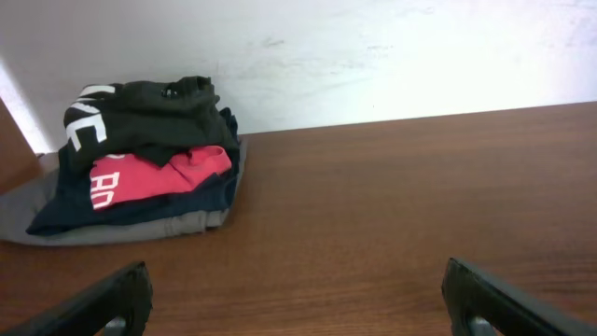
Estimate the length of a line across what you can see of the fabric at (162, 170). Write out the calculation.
Actual size ≈ 15.9 cm
Edges: (92, 184), (228, 157)
Size in the image = √((228 − 92)² + (184 − 157)²) = 139 px
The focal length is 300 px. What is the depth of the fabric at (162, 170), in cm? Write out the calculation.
Depth = focal length × actual size / size in the image = 300 × 15.9 / 139 = 34.3 cm
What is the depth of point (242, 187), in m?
0.455
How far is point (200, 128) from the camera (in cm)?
39.2
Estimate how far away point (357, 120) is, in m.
0.616
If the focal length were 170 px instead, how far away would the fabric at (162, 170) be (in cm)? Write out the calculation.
Depth = focal length × actual size / size in the image = 170 × 15.9 / 139 = 19.4 cm
